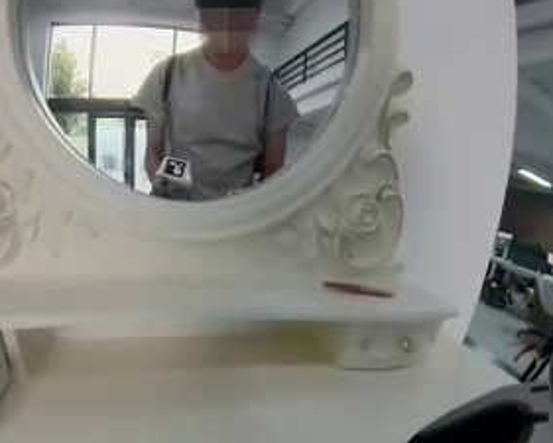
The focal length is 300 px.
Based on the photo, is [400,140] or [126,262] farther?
[400,140]

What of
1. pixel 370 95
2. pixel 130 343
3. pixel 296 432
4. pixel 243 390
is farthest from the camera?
pixel 370 95

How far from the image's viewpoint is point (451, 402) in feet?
0.980

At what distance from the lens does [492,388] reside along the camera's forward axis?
337mm

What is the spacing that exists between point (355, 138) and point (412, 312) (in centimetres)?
24.1

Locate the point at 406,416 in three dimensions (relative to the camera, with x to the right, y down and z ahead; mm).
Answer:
(150, 201, 268)

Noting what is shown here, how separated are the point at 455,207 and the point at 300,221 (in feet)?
1.085

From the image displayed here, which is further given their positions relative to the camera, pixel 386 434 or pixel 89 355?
pixel 89 355

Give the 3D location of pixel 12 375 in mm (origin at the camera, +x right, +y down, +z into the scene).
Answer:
(-281, 148, 211)

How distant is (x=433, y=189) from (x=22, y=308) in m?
0.608

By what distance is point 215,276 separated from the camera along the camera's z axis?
1.279 feet

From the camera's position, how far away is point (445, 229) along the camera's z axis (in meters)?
0.541

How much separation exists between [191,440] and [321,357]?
0.222m

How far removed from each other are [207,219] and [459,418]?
326mm

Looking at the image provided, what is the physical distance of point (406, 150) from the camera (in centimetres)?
46.7

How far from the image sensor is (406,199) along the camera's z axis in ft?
1.579

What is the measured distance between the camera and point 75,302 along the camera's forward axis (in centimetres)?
24.9

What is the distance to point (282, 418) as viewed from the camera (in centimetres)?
24.5

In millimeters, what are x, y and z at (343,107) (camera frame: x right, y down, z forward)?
(95, -162, 429)

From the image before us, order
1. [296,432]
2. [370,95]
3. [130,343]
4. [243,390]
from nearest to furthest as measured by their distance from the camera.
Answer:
[296,432] → [243,390] → [130,343] → [370,95]

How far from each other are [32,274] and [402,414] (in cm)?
48.0

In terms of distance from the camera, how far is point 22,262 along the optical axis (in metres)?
0.293
